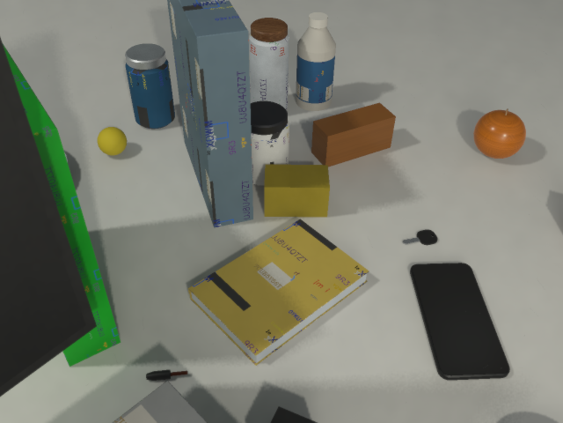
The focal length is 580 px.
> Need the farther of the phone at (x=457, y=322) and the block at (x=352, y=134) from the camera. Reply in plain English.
Of the phone at (x=457, y=322) and the block at (x=352, y=134), the more distant from the viewpoint is the block.
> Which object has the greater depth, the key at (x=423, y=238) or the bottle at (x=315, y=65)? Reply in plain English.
Checking the key at (x=423, y=238) against the bottle at (x=315, y=65), the farther from the camera turns out to be the bottle.
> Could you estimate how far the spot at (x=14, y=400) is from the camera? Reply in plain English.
The depth of the spot at (x=14, y=400) is 23.1 inches.
